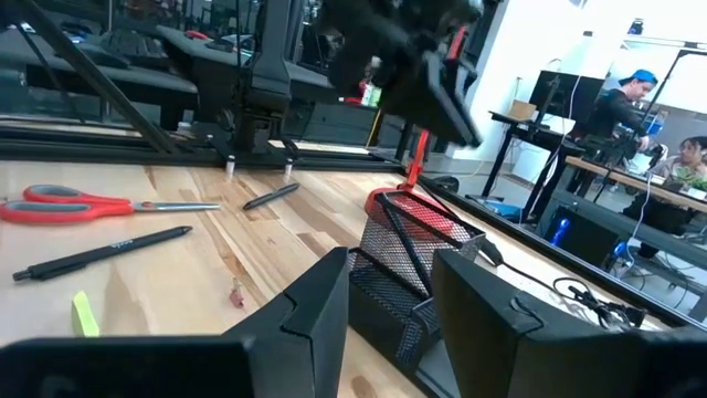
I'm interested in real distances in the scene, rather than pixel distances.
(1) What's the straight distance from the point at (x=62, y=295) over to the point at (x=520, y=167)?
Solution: ~4528 mm
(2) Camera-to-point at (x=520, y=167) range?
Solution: ~4234 mm
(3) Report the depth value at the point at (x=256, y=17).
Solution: ~555 mm
